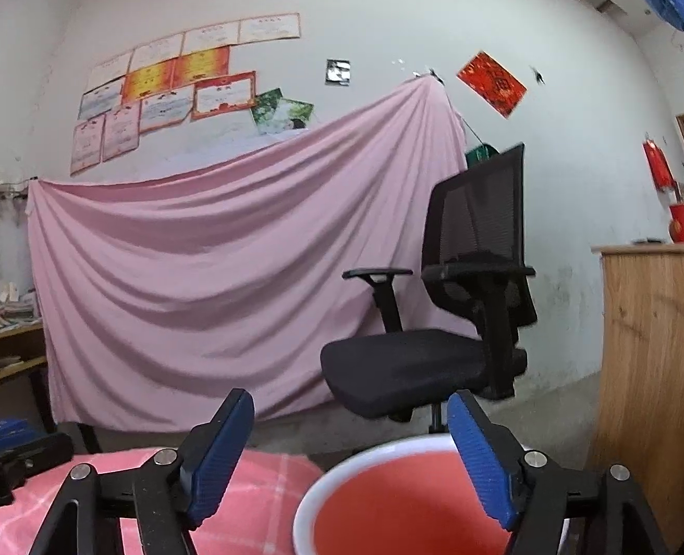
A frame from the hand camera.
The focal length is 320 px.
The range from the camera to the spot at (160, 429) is 95.9 cm.
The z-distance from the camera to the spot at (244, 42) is 113.0 cm.
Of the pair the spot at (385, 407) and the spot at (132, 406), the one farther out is the spot at (132, 406).
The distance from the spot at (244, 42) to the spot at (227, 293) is 115.0 cm.
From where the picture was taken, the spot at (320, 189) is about 112.6 cm away.
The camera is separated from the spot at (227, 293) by 104.3 cm.
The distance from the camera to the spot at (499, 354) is 51.5 cm.
